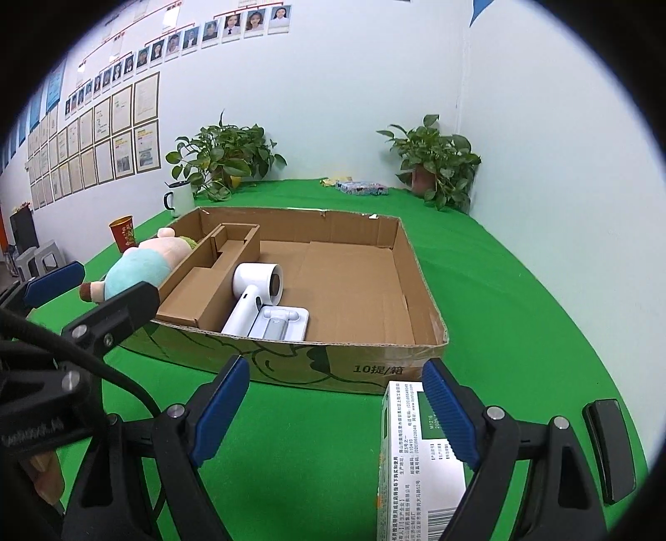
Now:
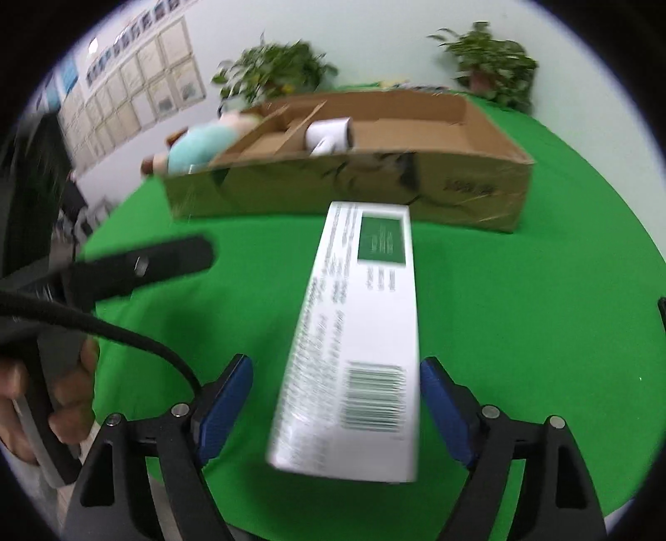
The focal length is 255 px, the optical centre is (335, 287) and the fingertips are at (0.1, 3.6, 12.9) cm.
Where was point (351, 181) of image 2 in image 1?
[267, 362]
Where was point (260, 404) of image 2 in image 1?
out of view
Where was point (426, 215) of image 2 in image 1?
[336, 388]
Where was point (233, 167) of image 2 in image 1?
[163, 324]
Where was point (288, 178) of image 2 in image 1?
[212, 347]
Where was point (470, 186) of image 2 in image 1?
[379, 369]
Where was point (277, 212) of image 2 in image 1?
[203, 369]
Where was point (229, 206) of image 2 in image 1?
[160, 353]
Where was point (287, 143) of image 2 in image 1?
[213, 298]
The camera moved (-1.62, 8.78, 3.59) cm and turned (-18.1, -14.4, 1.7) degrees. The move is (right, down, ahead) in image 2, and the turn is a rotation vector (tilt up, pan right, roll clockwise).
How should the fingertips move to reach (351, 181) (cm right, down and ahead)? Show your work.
Match in image 1: (267, 362)
Lens distortion: too large to triangulate
Depth ≈ 20.9 cm
Right of the camera ≈ 1.4 cm
Down from the camera ≈ -9.2 cm
Offset = (right, down, depth) - fingertips = (1.4, -9.2, 20.9) - (0.1, 3.6, 12.9) = (1.3, -12.8, 8.0) cm
Between the fingers? no
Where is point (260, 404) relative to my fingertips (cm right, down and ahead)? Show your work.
Match in image 1: out of view, so can't triangulate
Depth ≈ 14.4 cm
Right of the camera ≈ -4.7 cm
Down from the camera ≈ 7.4 cm
Offset = (right, down, depth) - fingertips = (-4.7, 7.4, 14.4) - (0.1, 3.6, 12.9) = (-4.8, 3.8, 1.5) cm
Between the fingers? no
